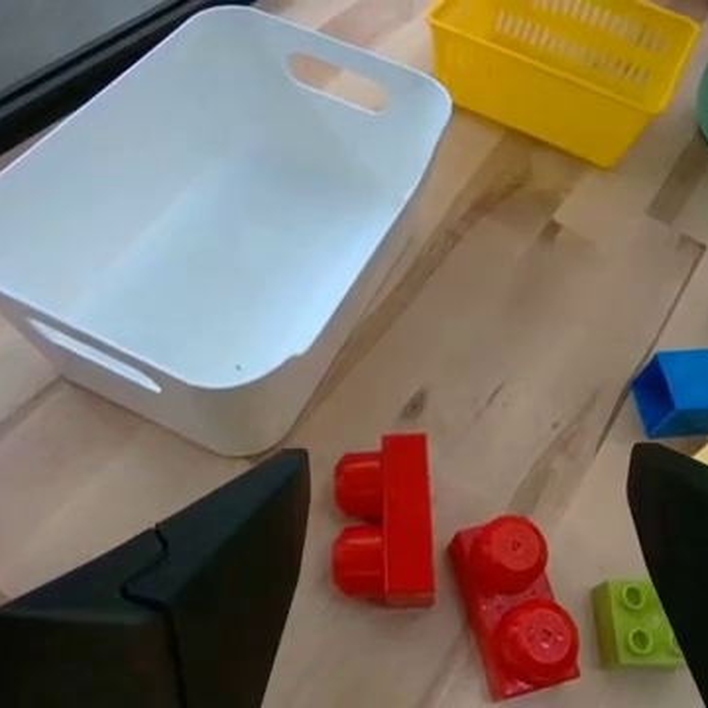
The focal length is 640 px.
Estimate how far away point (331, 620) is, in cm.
25.3
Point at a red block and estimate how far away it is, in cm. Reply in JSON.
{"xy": [382, 549], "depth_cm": 24.0}
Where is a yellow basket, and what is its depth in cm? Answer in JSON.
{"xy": [535, 75], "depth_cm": 37.4}
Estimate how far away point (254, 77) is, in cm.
34.1
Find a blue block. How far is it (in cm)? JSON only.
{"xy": [697, 390], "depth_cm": 29.2}
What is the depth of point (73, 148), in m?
0.27
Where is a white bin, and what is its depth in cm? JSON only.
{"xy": [177, 242], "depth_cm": 33.6}
